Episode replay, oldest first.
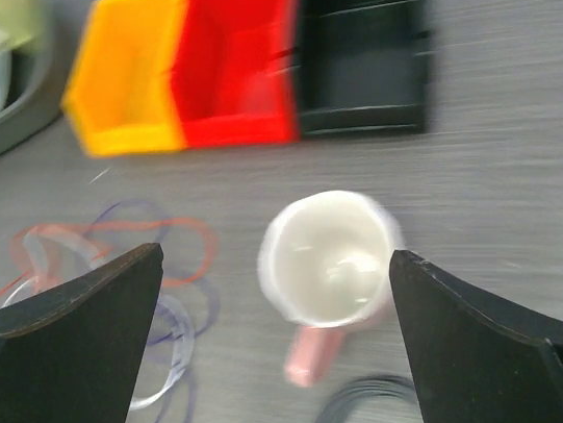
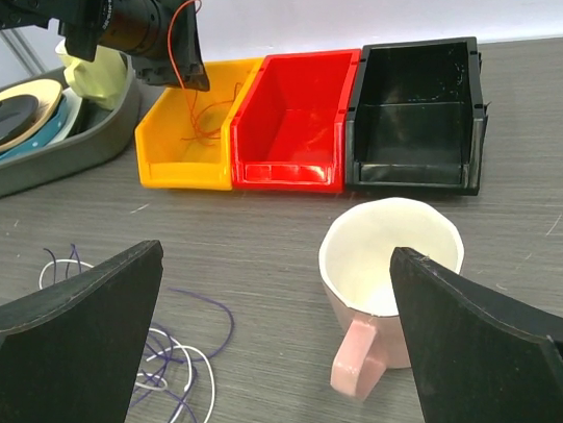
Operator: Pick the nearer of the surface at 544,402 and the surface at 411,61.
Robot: Looks like the surface at 544,402.
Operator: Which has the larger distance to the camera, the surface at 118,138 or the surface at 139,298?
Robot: Farther: the surface at 118,138
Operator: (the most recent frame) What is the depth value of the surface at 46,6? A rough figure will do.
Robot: Roughly 31 cm from the viewpoint.
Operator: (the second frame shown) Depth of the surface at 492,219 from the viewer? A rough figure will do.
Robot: I'd estimate 37 cm.
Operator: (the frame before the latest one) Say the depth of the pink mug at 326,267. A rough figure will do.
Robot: Roughly 31 cm from the viewpoint.
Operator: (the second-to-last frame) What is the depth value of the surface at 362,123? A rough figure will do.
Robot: Around 36 cm.
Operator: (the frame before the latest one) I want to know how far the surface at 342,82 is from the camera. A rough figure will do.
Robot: Estimated at 41 cm.
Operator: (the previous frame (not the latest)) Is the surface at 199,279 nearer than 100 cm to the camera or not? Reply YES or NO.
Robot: YES.
